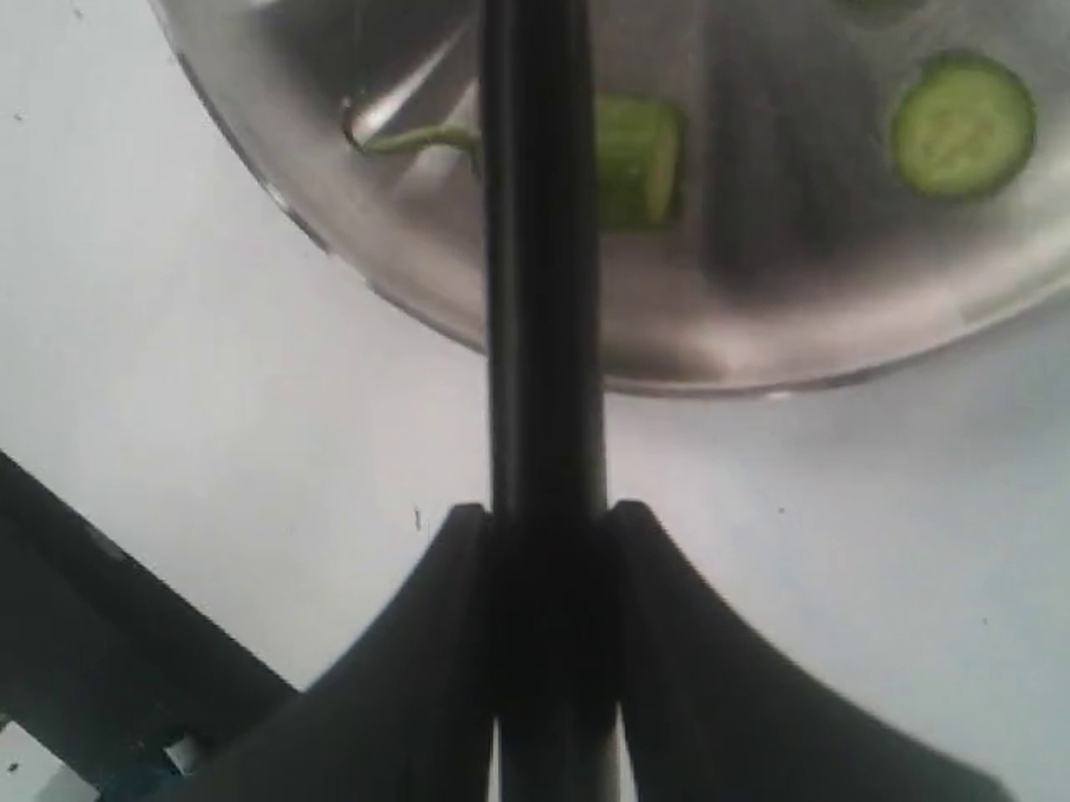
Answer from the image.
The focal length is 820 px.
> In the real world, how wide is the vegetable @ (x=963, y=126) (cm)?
Approx. 2.8 cm.
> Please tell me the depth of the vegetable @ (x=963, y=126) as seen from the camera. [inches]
Approx. 6.8 in.
